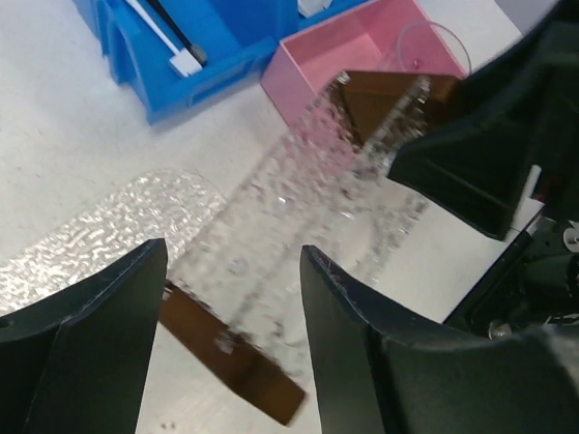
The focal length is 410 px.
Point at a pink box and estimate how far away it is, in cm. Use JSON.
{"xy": [356, 39], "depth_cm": 47.9}
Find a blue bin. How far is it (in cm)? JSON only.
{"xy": [232, 2], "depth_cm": 40.6}
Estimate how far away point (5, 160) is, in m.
0.354
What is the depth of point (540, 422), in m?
0.032
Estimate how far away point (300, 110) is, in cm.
39.4
